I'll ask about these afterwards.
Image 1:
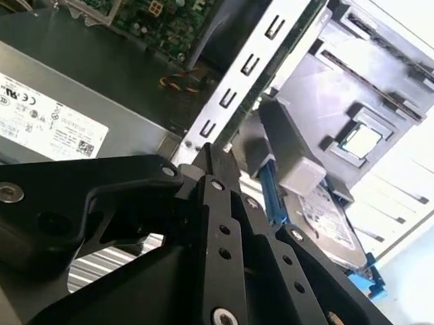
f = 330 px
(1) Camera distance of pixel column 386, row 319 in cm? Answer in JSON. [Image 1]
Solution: {"estimate_cm": 8.8}
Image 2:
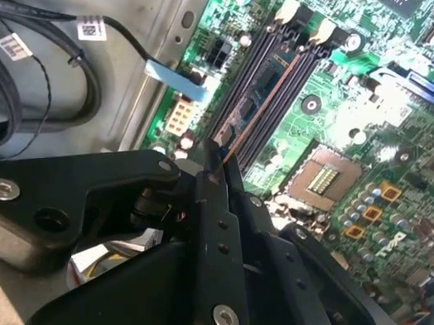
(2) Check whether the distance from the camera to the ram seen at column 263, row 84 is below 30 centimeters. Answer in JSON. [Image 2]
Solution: {"estimate": true}
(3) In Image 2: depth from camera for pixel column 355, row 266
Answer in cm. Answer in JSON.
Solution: {"estimate_cm": 26.1}
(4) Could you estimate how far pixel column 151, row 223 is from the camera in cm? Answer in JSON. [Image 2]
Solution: {"estimate_cm": 10.7}
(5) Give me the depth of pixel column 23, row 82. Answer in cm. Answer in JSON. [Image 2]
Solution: {"estimate_cm": 19.4}
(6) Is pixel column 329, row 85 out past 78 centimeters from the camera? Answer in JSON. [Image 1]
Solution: {"estimate": false}
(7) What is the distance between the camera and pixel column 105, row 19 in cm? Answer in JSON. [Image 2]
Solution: {"estimate_cm": 16.8}
